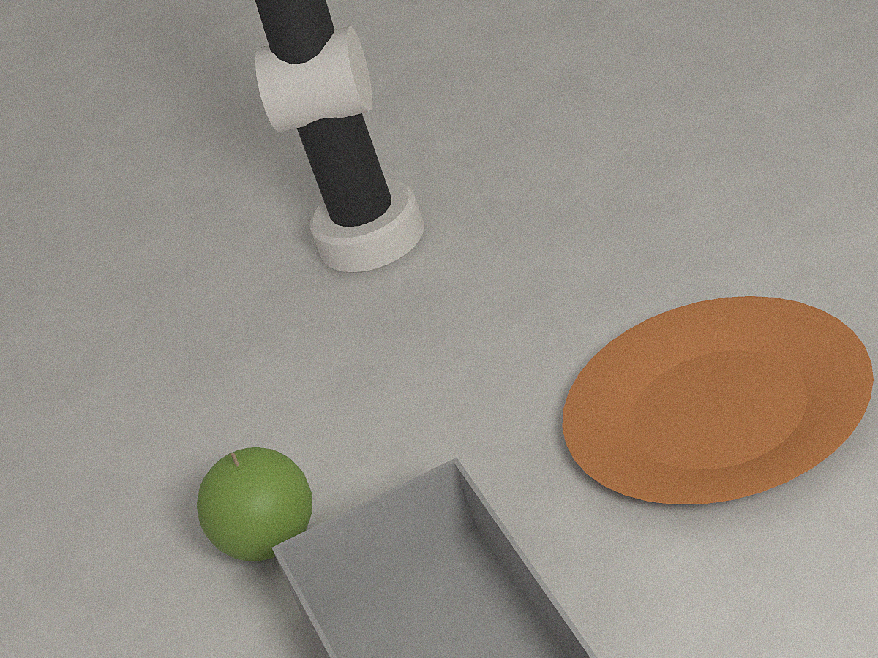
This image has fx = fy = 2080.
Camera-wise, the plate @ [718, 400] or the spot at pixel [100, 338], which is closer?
The plate @ [718, 400].
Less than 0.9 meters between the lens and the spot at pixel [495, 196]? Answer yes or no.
No.
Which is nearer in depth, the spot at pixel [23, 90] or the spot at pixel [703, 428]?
The spot at pixel [703, 428].
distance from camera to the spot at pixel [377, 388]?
1.54 meters.
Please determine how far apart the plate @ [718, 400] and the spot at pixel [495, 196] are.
0.35 meters.
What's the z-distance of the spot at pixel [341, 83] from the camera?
1.56 meters.
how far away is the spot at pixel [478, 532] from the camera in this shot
1.38 meters.
